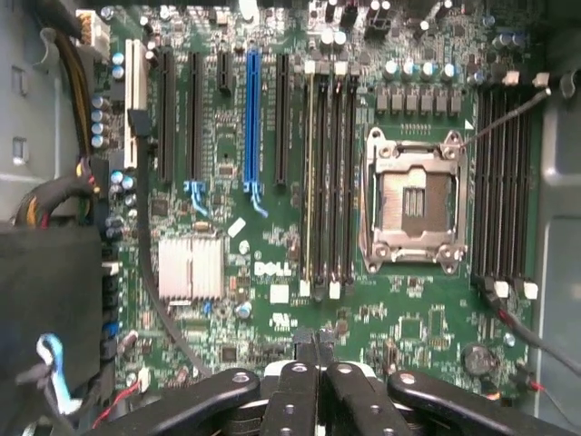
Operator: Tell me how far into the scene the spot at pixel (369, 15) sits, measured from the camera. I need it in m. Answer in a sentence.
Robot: Relative to the camera, the spot at pixel (369, 15) sits at a depth of 0.250 m.
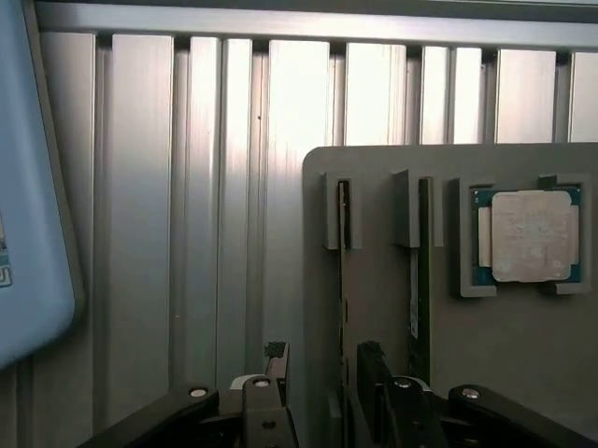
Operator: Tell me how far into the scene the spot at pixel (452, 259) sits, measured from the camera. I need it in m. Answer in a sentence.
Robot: Relative to the camera, the spot at pixel (452, 259) sits at a depth of 0.182 m.
